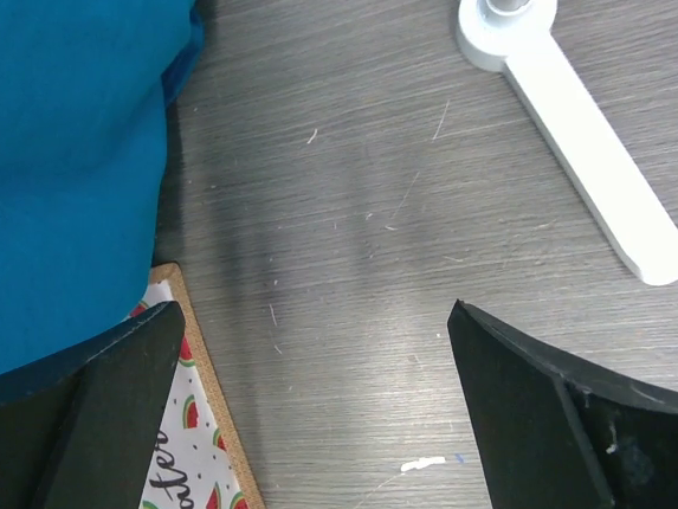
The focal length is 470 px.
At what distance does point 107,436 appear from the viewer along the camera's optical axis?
9.8cm

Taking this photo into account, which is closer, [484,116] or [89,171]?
[89,171]

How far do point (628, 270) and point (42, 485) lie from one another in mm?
320

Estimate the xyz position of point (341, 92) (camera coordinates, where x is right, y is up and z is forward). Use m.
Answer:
(0.001, 0.117, 0.336)

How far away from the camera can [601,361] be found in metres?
0.30

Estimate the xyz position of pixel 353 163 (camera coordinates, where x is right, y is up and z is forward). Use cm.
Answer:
(1.0, 6.5, 33.5)

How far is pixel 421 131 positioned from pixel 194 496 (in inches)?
11.17

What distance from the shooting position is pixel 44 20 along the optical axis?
0.18 metres

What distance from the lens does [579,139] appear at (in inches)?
11.22

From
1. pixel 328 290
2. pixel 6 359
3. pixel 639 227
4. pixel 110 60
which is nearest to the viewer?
pixel 6 359

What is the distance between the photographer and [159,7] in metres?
0.25

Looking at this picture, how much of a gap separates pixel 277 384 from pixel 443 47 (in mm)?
269

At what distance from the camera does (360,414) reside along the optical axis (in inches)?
13.26

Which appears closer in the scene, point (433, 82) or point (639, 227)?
point (639, 227)

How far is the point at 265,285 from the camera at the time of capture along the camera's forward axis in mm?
353

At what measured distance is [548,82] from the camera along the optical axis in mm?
288

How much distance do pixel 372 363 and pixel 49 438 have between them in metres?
0.27

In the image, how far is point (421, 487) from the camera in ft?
1.07

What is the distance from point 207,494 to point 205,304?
13.6 cm

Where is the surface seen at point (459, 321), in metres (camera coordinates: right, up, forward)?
(0.037, -0.020, 0.143)

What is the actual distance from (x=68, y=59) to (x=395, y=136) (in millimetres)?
204

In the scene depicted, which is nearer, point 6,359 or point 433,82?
point 6,359

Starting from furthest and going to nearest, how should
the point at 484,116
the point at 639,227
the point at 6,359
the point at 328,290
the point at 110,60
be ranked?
the point at 328,290, the point at 484,116, the point at 639,227, the point at 110,60, the point at 6,359
